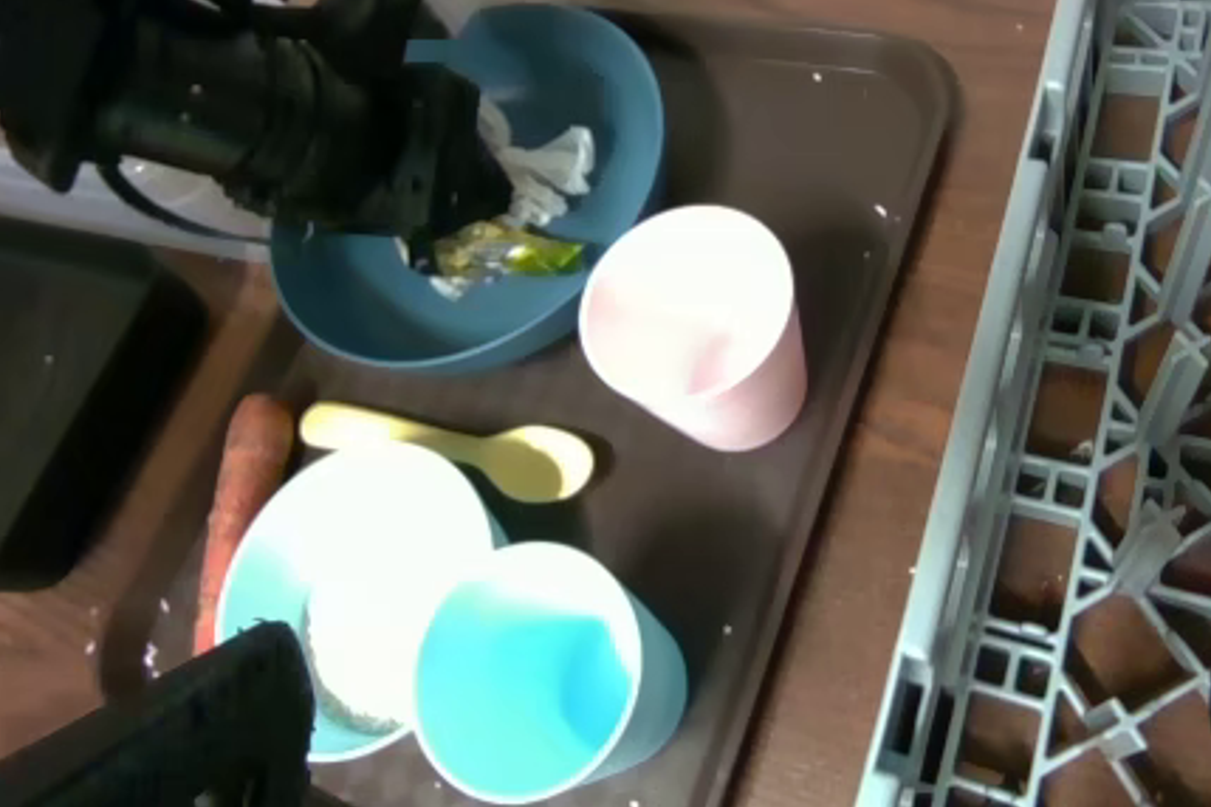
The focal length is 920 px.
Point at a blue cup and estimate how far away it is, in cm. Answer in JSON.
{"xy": [554, 672], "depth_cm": 34.9}
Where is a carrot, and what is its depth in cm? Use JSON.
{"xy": [258, 441], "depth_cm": 41.7}
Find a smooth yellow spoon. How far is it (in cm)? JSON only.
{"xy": [534, 461], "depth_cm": 39.2}
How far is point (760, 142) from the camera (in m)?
0.45
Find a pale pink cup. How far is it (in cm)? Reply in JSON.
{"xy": [690, 320], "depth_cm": 36.2}
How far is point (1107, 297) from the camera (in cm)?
36.0
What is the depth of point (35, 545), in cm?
42.8
